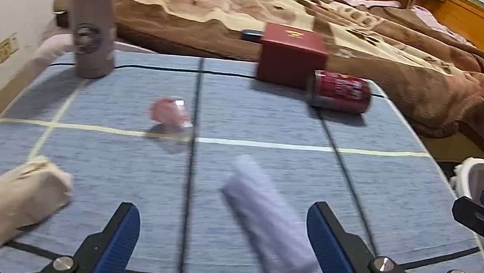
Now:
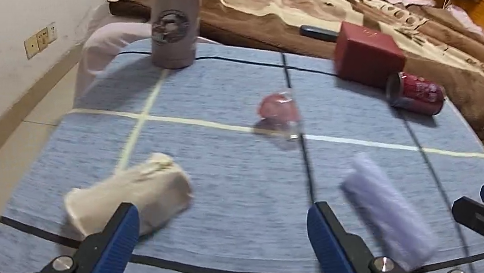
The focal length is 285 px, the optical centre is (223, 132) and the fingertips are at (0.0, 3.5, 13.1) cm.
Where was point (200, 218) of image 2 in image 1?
[76, 214]
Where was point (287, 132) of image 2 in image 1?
[179, 136]
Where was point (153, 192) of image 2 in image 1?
[29, 189]
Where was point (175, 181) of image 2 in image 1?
[48, 179]
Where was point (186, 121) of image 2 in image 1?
[87, 128]
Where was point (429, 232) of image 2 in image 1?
[304, 242]
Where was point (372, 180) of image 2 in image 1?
[248, 183]
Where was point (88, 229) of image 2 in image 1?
out of view
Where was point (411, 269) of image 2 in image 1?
out of view
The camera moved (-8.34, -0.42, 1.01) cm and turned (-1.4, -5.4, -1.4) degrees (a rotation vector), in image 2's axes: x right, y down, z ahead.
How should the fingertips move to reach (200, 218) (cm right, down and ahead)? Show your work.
In image 1: (76, 214)
Lens distortion: too large to triangulate
Estimated depth ≈ 20.2 cm
Right of the camera = (x − centre x) × depth / focal length = (200 − 223) × 20.2 / 285 = -1.6 cm
Down from the camera = (y − centre y) × depth / focal length = (218 − 132) × 20.2 / 285 = 6.1 cm
Offset = (right, down, depth) − fingertips = (-1.6, 6.1, 20.2) − (0.0, 3.5, 13.1) = (-1.6, 2.6, 7.1) cm
Would closing now pinch that exact spot? no
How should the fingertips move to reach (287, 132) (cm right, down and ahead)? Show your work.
In image 1: (179, 136)
Lens distortion: small
Without the rotation = (179, 136) rotated by (1.4, 5.4, 1.4) degrees = (206, 128)
Parallax in x = 206 − 287 = -81 px
Pixels from centre = 206 − 223 = -17 px
Depth = (focal length × move right − pixels from centre × move ahead) / parallax = (285 × (-8.34) − (-17) × 1.01) / (-81) = (-2376.9 − (-17.17)) / (-81) = -2359.73 / (-81) = 29.1 cm
Right of the camera ≈ 6.7 cm
Down from the camera ≈ 0.0 cm
Offset = (right, down, depth) − fingertips = (6.7, 0.0, 29.1) − (0.0, 3.5, 13.1) = (6.7, -3.5, 16.0) cm
Would closing now pinch that exact spot? no
